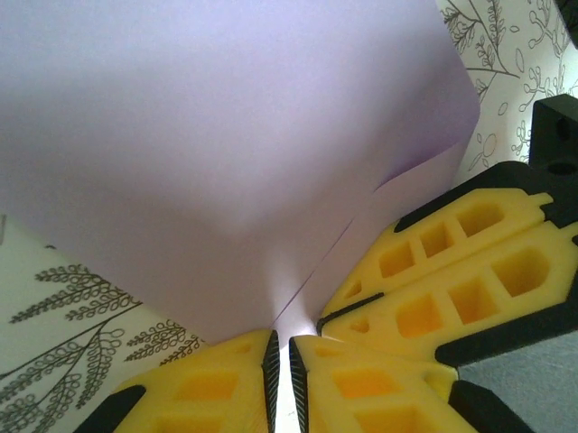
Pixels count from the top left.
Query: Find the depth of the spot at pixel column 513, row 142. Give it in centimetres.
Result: The depth is 14.3 centimetres.
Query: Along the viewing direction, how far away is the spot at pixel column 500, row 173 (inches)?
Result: About 3.7 inches from the camera.
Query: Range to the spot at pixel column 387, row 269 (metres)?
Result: The depth is 0.103 metres.
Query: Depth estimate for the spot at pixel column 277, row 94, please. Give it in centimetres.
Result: It's 7.4 centimetres away.
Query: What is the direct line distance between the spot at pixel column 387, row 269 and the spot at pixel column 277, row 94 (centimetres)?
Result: That's roughly 5.9 centimetres.
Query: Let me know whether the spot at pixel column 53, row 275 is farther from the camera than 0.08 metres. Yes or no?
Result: No.
